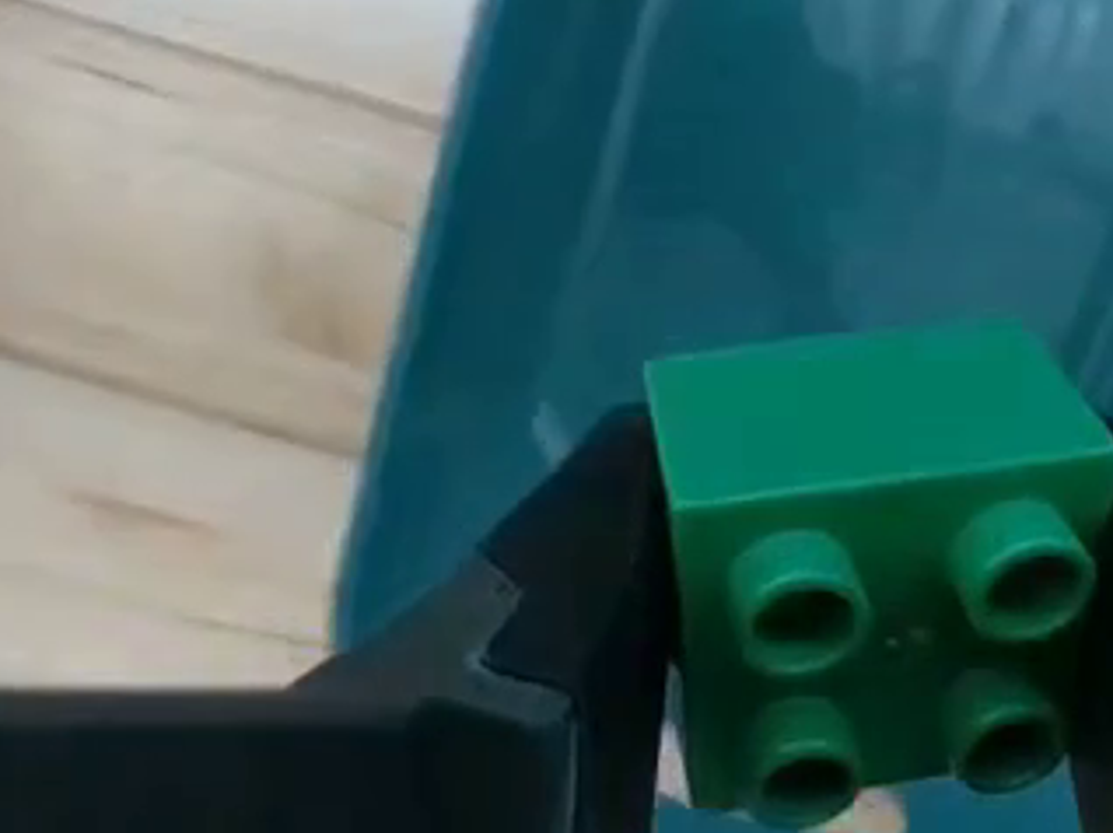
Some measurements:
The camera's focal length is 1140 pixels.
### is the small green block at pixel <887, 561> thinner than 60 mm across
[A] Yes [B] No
[A]

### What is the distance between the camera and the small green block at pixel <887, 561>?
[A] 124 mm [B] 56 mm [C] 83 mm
[C]

